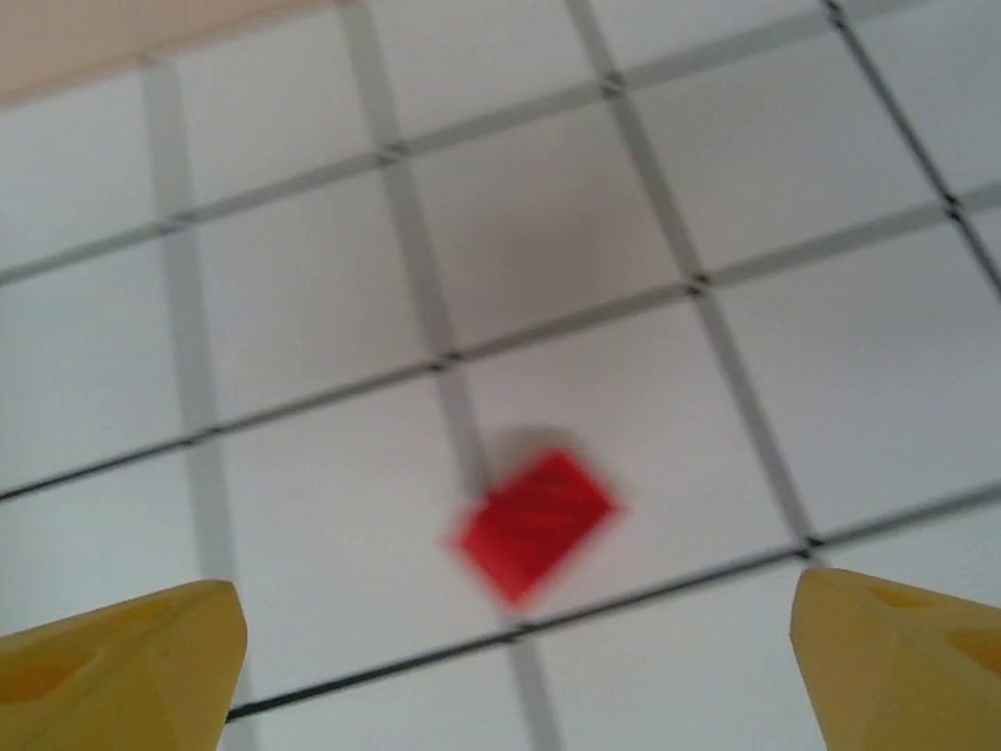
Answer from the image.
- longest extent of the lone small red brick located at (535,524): 4.9 centimetres
